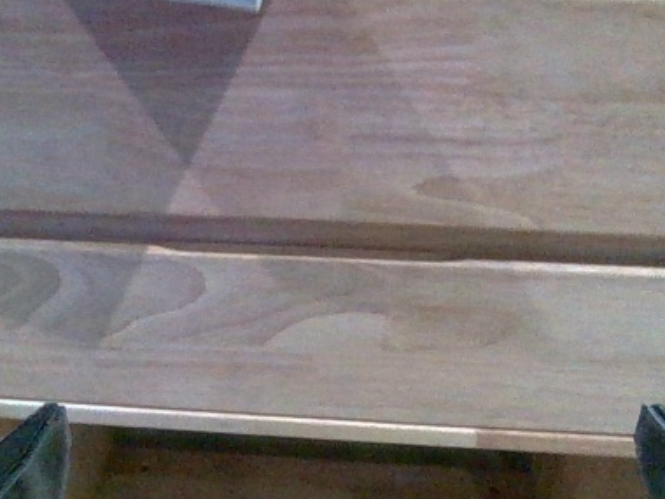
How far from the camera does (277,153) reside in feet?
1.27

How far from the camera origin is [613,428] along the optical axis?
19.14 inches

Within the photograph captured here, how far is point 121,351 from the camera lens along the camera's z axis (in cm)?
47.4

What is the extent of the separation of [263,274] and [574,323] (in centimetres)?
19.6

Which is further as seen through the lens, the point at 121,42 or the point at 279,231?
the point at 279,231

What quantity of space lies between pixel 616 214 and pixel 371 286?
0.477 ft

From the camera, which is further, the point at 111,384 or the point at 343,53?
the point at 111,384

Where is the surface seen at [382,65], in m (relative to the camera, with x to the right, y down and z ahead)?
(0.025, -0.093, 0.359)

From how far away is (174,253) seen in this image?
43.0 cm

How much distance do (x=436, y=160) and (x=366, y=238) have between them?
70 millimetres

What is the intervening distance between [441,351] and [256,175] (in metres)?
0.17

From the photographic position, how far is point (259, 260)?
42.8cm

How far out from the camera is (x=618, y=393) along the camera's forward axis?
470 mm

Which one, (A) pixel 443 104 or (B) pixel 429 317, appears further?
(B) pixel 429 317

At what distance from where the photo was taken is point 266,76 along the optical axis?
0.36m

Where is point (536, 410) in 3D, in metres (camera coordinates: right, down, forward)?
(0.139, 0.110, 0.481)

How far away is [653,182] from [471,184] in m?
0.10

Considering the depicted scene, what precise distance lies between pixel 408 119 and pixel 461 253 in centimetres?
9.6

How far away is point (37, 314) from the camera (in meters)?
0.46

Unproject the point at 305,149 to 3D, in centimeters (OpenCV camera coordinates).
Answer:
(-1.5, -5.5, 38.6)

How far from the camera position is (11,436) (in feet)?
0.28
